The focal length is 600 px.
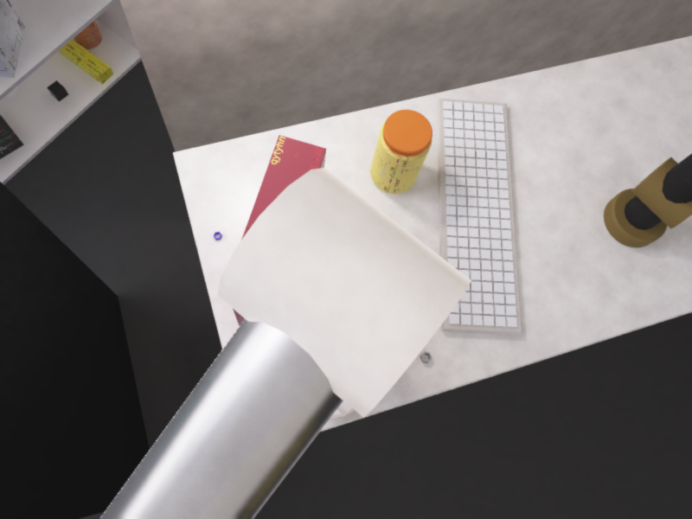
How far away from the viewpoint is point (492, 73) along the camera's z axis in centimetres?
145.0

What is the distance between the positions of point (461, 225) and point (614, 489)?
3.364 ft

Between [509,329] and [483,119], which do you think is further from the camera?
[483,119]

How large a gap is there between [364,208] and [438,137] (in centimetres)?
77.0

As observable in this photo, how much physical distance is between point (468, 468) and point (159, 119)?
134.5cm

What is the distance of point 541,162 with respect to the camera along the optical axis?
1091mm

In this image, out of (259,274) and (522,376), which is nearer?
(259,274)

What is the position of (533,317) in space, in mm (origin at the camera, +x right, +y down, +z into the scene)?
(311, 97, 993)

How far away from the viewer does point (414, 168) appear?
95.6cm

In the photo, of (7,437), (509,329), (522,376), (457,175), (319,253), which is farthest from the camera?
(522,376)

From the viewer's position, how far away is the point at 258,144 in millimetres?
1051

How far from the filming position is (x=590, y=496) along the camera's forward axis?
1583 millimetres

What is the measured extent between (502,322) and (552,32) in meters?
0.760

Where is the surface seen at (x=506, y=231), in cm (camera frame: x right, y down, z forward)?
(27.4, -4.8, 102.1)

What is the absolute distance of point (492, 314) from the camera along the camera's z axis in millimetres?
972

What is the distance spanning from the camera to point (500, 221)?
3.379 ft

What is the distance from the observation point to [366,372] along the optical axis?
31.6 centimetres

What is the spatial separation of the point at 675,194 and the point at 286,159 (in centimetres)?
60.1

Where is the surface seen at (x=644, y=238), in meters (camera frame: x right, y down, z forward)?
(0.509, -0.036, 1.020)

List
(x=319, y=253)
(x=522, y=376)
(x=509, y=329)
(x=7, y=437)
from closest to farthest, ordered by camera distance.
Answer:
(x=319, y=253), (x=7, y=437), (x=509, y=329), (x=522, y=376)

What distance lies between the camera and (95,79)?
1833mm

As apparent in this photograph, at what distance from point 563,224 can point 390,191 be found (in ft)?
1.025

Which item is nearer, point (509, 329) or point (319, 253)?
point (319, 253)
